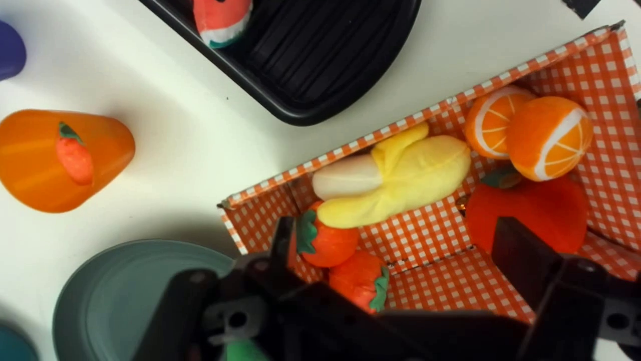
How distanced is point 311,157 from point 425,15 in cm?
15.3

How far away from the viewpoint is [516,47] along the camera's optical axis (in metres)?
0.302

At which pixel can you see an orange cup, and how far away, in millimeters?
(107, 146), 299 millimeters

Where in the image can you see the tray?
[311,90]

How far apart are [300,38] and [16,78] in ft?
0.867

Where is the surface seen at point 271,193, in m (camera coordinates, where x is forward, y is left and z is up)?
(0.310, 0.043, -0.010)

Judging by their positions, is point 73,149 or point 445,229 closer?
point 73,149

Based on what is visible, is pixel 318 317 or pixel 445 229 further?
pixel 445 229

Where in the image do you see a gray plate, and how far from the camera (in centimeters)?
(115, 301), 38.7 centimeters

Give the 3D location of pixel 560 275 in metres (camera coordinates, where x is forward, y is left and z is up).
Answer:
(0.109, -0.070, -0.028)

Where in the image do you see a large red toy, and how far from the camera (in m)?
(548, 205), 0.255 m

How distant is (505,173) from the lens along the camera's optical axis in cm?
27.7

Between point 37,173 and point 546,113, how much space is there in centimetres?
38.3

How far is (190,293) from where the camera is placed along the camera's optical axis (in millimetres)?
101

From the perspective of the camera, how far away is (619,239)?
279 millimetres

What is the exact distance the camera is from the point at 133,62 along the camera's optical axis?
326 millimetres

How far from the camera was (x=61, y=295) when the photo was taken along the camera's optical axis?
0.351 m

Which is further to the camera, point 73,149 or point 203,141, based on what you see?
point 203,141

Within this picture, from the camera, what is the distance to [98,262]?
0.349 meters

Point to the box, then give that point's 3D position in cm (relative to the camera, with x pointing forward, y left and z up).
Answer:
(613, 181), at (25.5, -20.2, 0.0)

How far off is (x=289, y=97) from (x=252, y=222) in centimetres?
11.8

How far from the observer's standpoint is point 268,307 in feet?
0.347
